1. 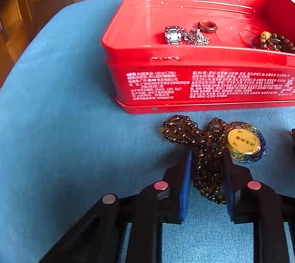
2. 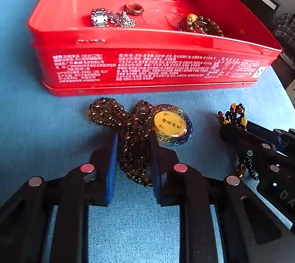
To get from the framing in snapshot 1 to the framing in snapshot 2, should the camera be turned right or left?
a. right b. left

a

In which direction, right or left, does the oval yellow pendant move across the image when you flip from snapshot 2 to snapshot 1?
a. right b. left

a

